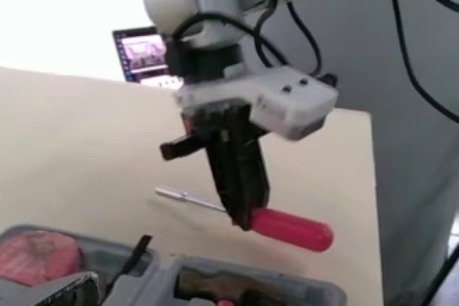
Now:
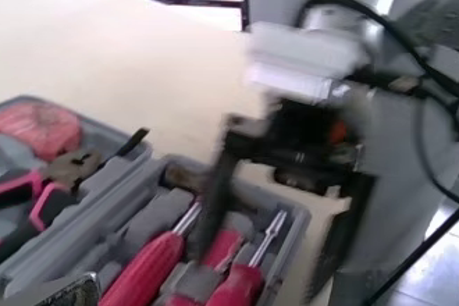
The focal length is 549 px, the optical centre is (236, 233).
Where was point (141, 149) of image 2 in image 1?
[147, 259]
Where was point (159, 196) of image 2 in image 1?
out of view
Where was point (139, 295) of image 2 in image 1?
out of view
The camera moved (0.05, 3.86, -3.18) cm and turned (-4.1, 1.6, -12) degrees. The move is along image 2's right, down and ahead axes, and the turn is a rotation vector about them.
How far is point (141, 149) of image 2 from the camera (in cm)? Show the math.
Same point in image 1: (147, 259)
Lens distortion: small
Corrected for the turn = (147, 259) rotated by (4.1, -1.6, 12) degrees = (132, 199)
Shift in y = 199 − 149 = 50 px
Pixels from centre = 199 − 233 = -34 px
Depth = (focal length × move down − pixels from centre × move ahead) / shift = (549 × 3.86 − (-34) × (-3.18)) / 50 = (2119.14 − 108.12) / 50 = 2011.02 / 50 = 40.2 cm
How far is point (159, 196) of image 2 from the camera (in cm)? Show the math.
Same point in image 1: out of view, so can't triangulate
Depth by eye ≈ 35.4 cm
